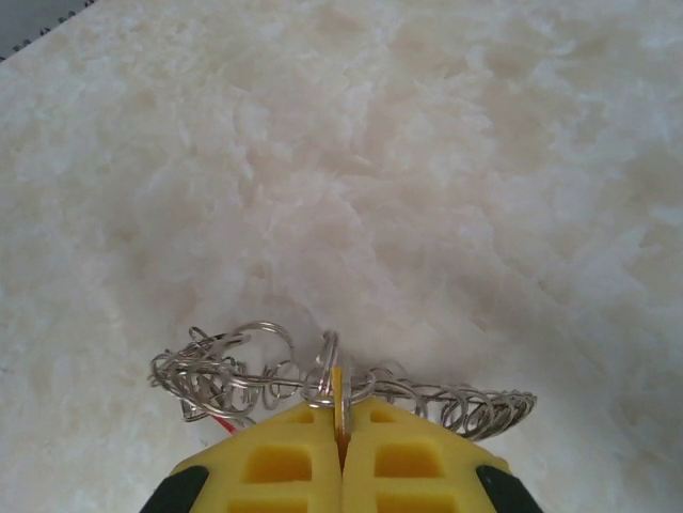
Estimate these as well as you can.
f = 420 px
how far away is the table at pixel (427, 160) from the camera in this shot
In centimetres, please. Say it as you would aloud.
Answer:
Twenty-nine centimetres.
Compute the depth of point (470, 76) in camera coordinates. In centimetres, please. Say it as you would aloud.
Answer:
Thirty-one centimetres.
For point (398, 393) and point (51, 164), whose distance to the camera is larger?
Answer:
Point (51, 164).
